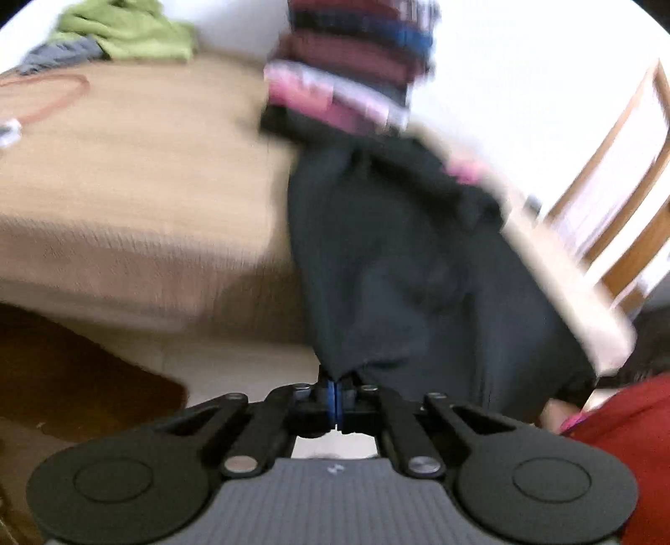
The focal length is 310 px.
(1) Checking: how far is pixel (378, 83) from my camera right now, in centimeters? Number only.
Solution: 57.2
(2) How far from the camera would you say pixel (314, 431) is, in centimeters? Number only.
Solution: 10.0
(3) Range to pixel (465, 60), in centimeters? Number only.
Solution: 73.9
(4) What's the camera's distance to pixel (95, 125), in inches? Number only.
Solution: 8.5
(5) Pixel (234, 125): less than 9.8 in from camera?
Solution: No.
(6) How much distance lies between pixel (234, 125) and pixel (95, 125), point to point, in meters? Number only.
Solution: 0.162
